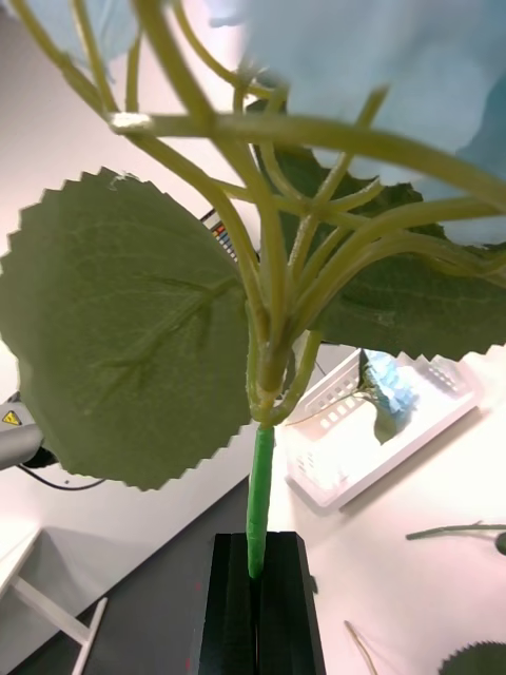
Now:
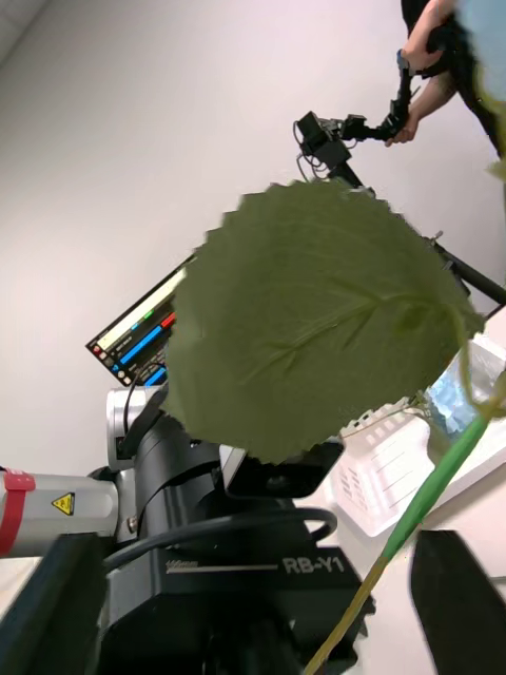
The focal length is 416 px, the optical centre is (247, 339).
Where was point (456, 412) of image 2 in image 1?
[398, 394]
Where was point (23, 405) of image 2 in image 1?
out of view
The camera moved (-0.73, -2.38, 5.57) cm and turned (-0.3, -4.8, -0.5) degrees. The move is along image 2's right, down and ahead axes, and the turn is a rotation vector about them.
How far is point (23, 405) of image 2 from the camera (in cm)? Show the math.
Match in image 1: out of view, so can't triangulate
Estimated depth ~ 238.4 cm
